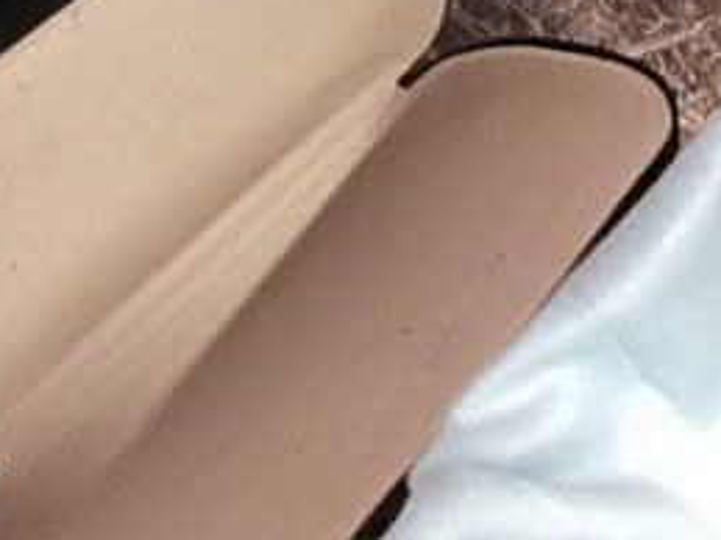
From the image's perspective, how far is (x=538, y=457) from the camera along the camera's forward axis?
108mm

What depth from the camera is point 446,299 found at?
15.6 cm

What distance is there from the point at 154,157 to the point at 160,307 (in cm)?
2.7

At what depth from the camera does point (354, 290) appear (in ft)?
0.55

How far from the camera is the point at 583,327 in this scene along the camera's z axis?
0.11 metres

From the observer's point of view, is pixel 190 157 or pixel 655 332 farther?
pixel 190 157

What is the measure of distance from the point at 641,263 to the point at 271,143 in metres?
0.08

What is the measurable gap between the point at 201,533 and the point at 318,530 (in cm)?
2.0

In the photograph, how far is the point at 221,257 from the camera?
175 mm

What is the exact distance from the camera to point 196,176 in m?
0.17

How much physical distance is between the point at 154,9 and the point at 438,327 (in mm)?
68

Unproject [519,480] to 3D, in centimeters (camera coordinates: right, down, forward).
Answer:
(1.8, 2.4, 10.6)

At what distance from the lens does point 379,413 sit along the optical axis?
0.14m

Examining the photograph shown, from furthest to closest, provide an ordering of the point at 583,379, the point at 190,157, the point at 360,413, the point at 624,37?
the point at 624,37 → the point at 190,157 → the point at 360,413 → the point at 583,379

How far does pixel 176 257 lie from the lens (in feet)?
0.56

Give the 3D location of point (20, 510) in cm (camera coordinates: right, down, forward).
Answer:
(-5.6, 4.1, 14.8)

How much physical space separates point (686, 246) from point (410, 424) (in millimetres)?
48

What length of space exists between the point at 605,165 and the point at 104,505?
0.10 m

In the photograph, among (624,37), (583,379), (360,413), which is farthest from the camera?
(624,37)

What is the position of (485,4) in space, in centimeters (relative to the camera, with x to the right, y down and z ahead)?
(2.9, -6.2, 21.6)

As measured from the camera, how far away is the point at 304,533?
13.1 cm

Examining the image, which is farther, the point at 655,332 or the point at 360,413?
the point at 360,413
